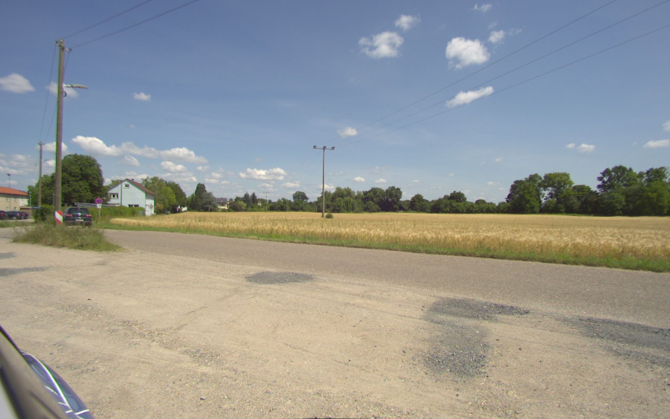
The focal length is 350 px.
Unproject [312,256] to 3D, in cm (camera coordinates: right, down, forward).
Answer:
(-52, 137, 1010)

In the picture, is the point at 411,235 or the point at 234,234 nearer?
the point at 411,235

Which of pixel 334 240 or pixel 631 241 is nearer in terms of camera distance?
pixel 631 241

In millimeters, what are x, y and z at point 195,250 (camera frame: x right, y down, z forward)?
(-4533, 1385, 11720)

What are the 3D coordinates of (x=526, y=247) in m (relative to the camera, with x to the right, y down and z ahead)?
(6.24, 1.19, 11.03)

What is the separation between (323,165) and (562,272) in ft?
181

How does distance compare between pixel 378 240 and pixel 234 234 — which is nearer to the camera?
pixel 378 240

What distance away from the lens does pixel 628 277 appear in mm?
7006

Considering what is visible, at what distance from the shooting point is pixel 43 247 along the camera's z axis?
12858 millimetres

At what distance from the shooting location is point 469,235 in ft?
39.6

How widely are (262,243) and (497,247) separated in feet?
28.2

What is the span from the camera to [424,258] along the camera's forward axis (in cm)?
971

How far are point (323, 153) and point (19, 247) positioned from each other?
51.0 m

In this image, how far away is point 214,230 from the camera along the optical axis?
20.6m

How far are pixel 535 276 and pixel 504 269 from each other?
0.92m

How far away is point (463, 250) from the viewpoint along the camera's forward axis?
10599 millimetres

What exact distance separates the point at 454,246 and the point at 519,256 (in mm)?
2859

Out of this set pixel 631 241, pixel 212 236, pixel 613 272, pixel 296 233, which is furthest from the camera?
pixel 212 236

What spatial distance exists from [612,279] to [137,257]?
39.0 ft

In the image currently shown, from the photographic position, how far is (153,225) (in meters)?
25.7

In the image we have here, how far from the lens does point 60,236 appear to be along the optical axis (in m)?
13.3

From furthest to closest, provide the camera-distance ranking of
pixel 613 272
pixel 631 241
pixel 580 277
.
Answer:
pixel 631 241 > pixel 613 272 > pixel 580 277

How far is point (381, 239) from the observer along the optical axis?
13.9 m
